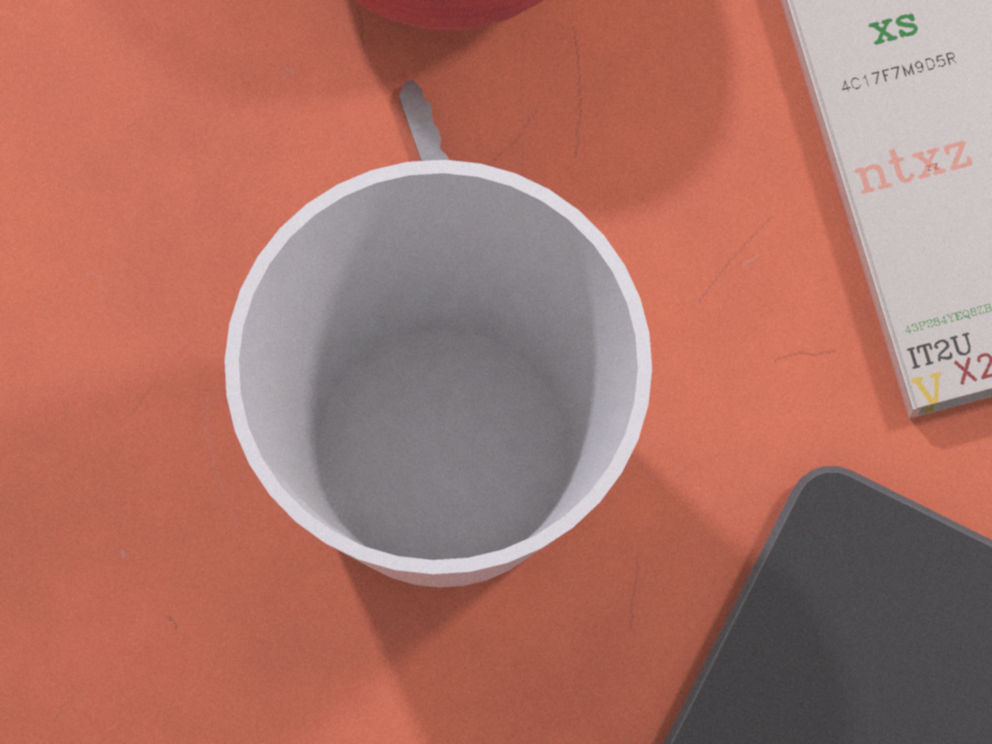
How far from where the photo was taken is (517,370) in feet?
3.049

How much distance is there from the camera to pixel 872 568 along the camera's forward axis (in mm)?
914

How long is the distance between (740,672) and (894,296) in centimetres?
9.6

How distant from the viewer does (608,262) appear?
851 mm

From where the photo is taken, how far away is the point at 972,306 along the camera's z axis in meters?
0.927

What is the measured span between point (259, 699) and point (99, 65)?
0.159 m

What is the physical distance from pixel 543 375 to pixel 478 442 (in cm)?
2.2

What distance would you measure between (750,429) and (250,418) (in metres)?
0.139

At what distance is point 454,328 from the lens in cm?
93.1

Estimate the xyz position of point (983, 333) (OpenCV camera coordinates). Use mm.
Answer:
(114, -9, 926)

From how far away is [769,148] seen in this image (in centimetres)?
94.7

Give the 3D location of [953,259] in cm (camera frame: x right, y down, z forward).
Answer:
(10.7, -2.6, 93.0)

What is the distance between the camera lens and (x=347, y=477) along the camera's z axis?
36.34 inches

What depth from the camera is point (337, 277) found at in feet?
2.907

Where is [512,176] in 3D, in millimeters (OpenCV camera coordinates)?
(4, -42, 856)

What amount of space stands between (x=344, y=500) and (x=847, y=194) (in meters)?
0.139

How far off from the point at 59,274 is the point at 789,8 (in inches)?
7.29

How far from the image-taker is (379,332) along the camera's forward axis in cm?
92.4
